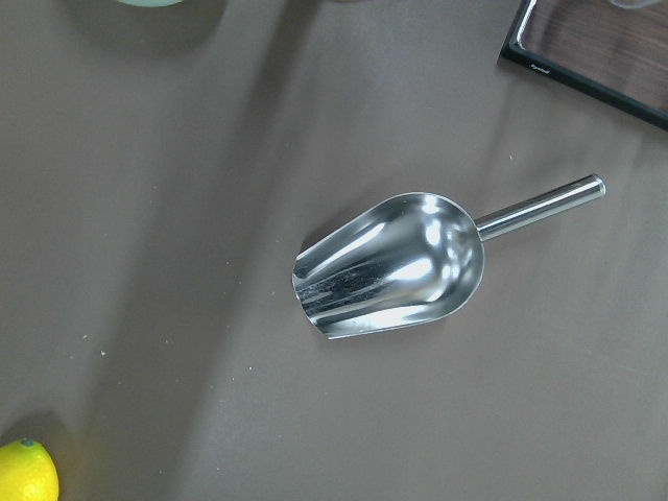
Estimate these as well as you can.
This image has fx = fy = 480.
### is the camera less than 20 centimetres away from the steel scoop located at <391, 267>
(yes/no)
no

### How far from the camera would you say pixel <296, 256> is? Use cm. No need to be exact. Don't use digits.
thirty-nine centimetres

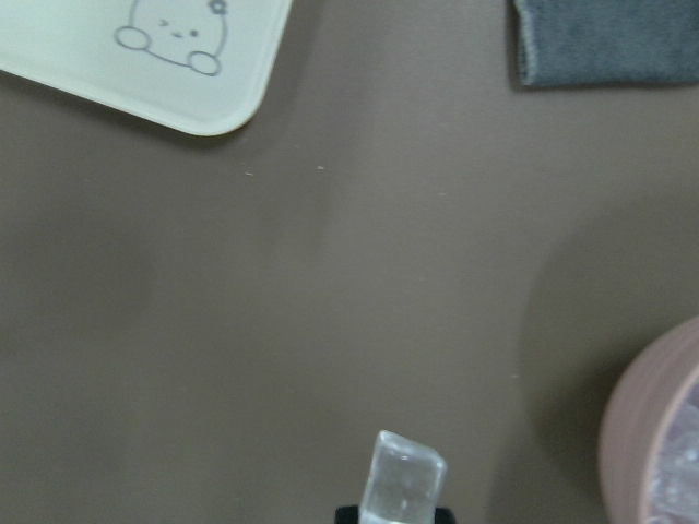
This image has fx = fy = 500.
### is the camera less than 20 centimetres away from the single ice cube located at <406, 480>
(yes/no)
yes

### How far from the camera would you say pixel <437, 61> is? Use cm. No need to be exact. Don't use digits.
thirty centimetres

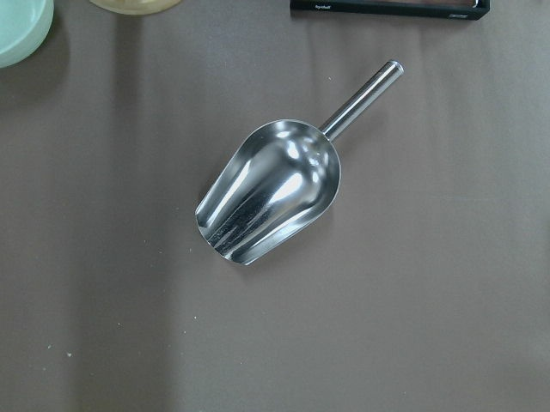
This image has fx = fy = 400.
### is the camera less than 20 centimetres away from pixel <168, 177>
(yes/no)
no

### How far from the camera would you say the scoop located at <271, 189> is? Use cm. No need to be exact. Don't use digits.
thirty-seven centimetres

